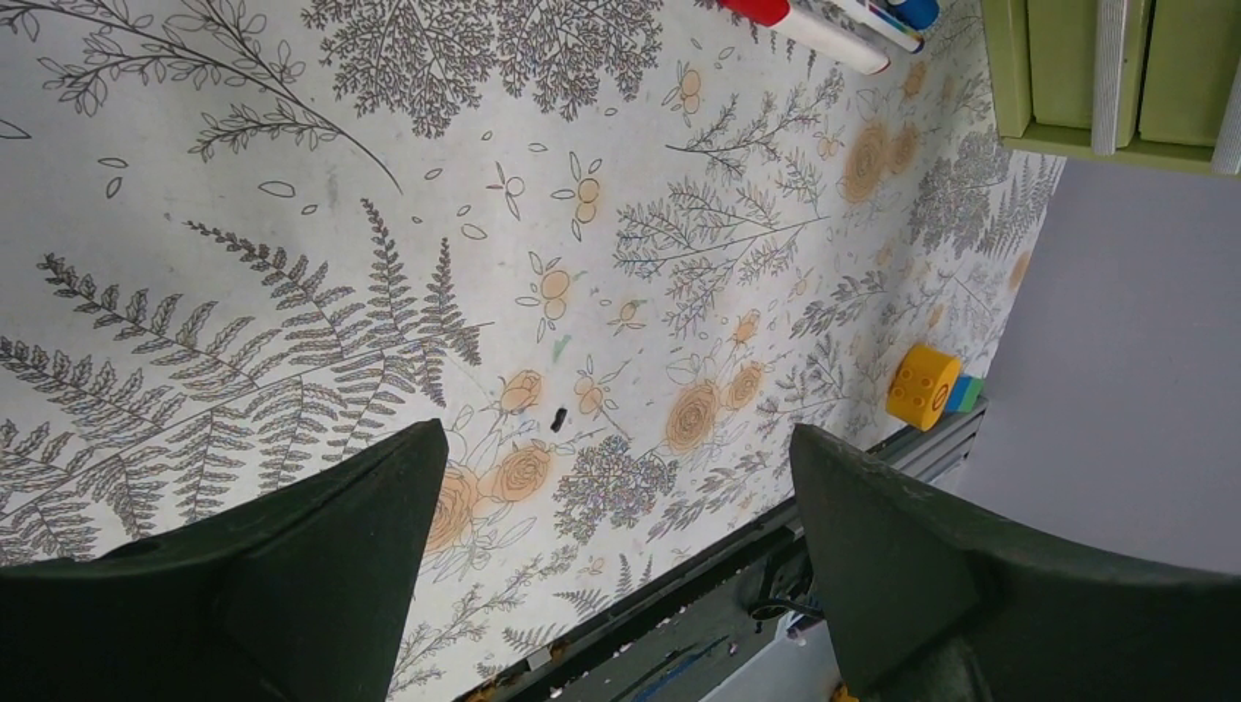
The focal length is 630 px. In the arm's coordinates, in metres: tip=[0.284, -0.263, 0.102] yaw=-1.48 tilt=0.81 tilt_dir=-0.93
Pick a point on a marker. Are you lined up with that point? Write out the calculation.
Marker: pixel (799, 32)
Where the gripper would land if lowered straight down: (433, 318)
Error right in the picture ≈ 0.177 m
Error up in the picture ≈ 0.084 m
Picture right, in the arm's axes = (cos(yaw), sin(yaw)) = (cos(-1.48), sin(-1.48)) = (0.091, -0.996)
Picture up, in the arm's axes = (-sin(yaw), cos(yaw)) = (0.996, 0.091)
Move = error right × picture right + error up × picture up = 0.177 × (0.091, -0.996) + 0.084 × (0.996, 0.091) = (0.100, -0.169) m
New position = tip + move = (0.284, -0.263) + (0.100, -0.169) = (0.384, -0.432) m
Distance to move = √(0.100² + (-0.169)²) = 0.196 m
Lined up (within 0.02 m)? 0.196 ≥ 0.02, so no
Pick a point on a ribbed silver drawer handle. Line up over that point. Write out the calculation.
Ribbed silver drawer handle: pixel (1114, 69)
Where the gripper would land if lowered straight down: (433, 318)
Error right in the picture ≈ 0.383 m
Error up in the picture ≈ 0.067 m
Picture right, in the arm's axes = (cos(yaw), sin(yaw)) = (cos(-1.48), sin(-1.48)) = (0.091, -0.996)
Picture up, in the arm's axes = (-sin(yaw), cos(yaw)) = (0.996, 0.091)
Move = error right × picture right + error up × picture up = 0.383 × (0.091, -0.996) + 0.067 × (0.996, 0.091) = (0.102, -0.375) m
New position = tip + move = (0.284, -0.263) + (0.102, -0.375) = (0.386, -0.638) m
Distance to move = √(0.102² + (-0.375)²) = 0.389 m
Lined up to begin with (within 0.02 m)? 0.389 ≥ 0.02, so no
